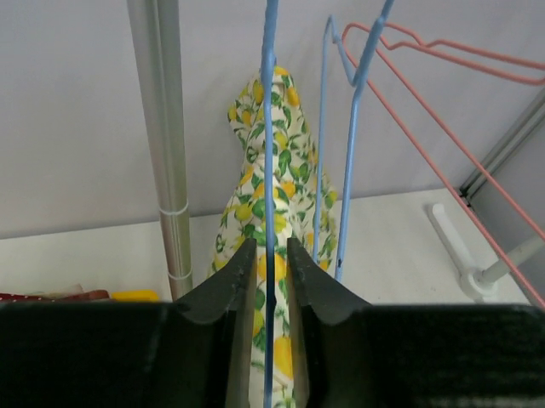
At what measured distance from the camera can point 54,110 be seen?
0.417 metres

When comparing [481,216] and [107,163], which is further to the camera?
[481,216]

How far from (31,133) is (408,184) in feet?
2.293

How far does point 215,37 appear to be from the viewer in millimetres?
397

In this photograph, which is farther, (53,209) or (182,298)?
(53,209)

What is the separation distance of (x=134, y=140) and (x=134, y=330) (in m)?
0.499

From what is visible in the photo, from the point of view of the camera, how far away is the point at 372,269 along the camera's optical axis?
624 millimetres

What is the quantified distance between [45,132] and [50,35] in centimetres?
14.0

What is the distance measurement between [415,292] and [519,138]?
38.1 centimetres

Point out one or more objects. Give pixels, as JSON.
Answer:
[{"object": "blue hanger", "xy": [270, 127]}]

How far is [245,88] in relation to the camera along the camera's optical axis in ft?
1.497

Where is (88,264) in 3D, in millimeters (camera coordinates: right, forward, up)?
(-318, 569, -110)

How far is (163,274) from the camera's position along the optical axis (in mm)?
572

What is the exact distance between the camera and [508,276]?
0.646m

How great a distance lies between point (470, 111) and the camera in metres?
0.603

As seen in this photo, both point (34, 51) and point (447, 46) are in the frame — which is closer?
point (34, 51)

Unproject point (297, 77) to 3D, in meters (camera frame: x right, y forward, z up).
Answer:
(0.033, 0.467, 0.172)

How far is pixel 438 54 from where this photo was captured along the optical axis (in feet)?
1.597
